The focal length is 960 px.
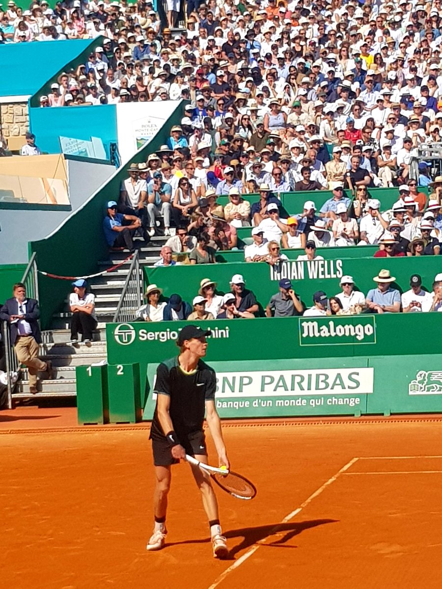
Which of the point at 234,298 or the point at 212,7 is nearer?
the point at 234,298

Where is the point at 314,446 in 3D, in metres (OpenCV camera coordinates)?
(1.23, 2.00, 12.68)

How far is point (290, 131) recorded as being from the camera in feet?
70.6

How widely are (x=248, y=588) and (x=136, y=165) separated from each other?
613 inches

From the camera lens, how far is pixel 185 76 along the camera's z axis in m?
25.2

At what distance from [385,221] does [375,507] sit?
10.0m

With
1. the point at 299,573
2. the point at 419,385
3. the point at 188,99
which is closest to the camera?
the point at 299,573

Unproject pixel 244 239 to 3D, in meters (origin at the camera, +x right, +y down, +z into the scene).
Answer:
(0.46, -1.08, 19.02)

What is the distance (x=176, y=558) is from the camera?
745 centimetres

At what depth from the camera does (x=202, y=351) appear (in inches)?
293

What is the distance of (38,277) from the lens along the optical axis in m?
18.4

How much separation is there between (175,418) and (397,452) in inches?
200

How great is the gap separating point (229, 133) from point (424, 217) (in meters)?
6.42

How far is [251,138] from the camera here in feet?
72.0

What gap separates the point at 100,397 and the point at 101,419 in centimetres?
36

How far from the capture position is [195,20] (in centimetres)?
2758

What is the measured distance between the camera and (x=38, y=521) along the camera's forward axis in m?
9.15

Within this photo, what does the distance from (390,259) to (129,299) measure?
477cm

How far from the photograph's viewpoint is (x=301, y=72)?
2353 centimetres

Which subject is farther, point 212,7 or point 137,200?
point 212,7

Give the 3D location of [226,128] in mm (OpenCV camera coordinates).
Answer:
(133, -3908, 22656)

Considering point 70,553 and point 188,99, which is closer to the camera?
point 70,553

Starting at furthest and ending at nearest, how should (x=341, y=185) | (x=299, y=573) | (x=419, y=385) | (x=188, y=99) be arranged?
(x=188, y=99)
(x=341, y=185)
(x=419, y=385)
(x=299, y=573)
